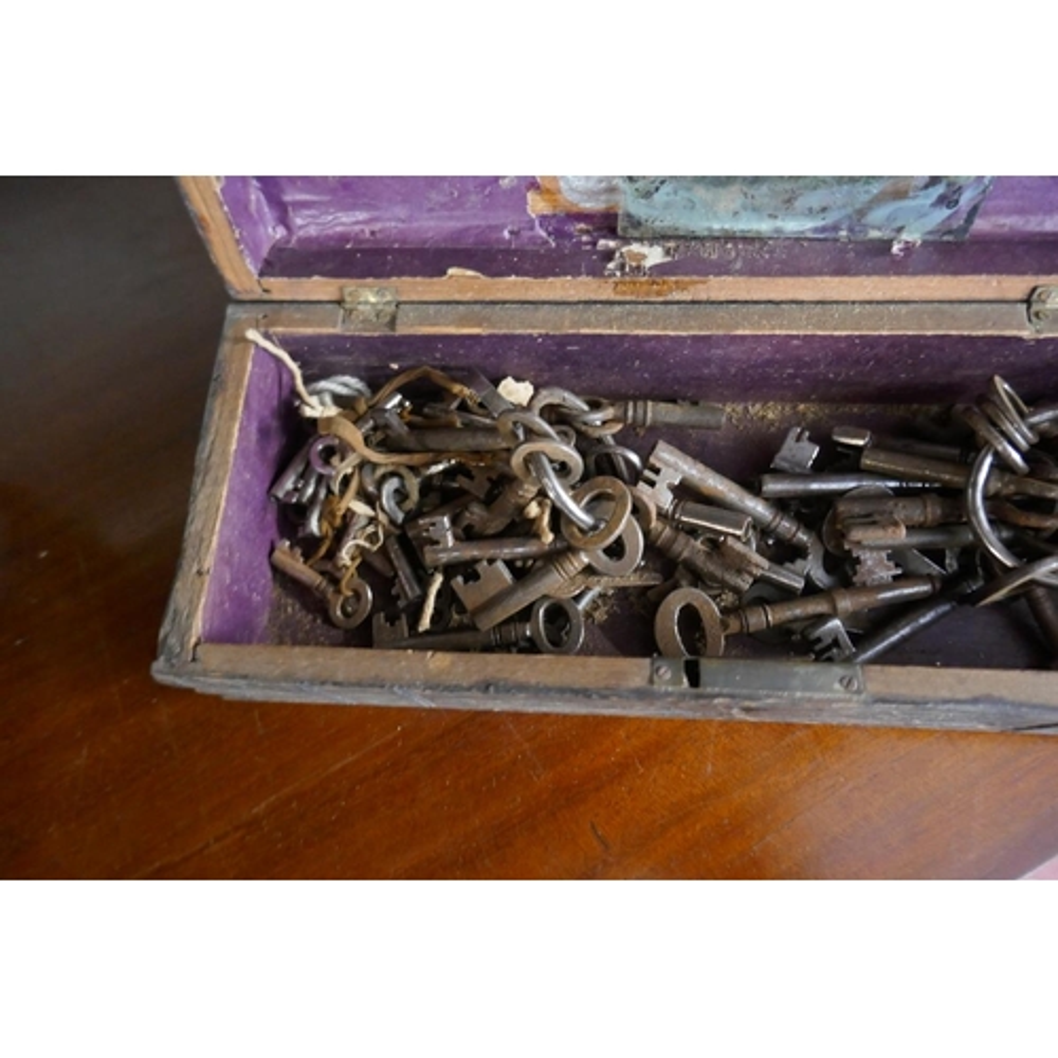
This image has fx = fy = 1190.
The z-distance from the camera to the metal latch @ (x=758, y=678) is 13 in.
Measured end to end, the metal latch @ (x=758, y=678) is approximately 2 in.
